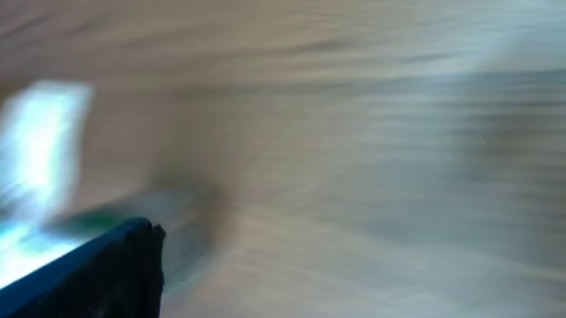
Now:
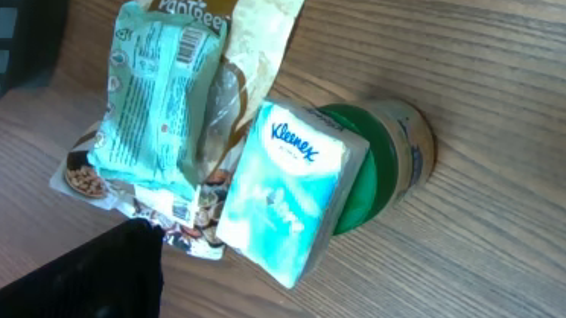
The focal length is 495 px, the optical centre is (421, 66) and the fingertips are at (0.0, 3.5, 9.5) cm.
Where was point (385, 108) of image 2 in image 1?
[153, 202]
